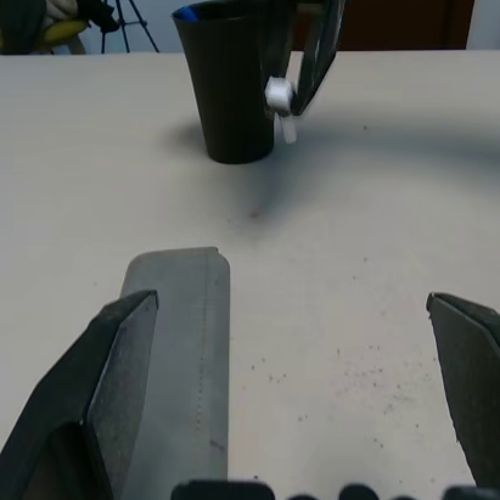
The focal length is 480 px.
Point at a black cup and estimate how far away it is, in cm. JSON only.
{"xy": [220, 31], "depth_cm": 33.2}
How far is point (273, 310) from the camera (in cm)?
26.2
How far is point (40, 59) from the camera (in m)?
0.780
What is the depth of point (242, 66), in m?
0.351
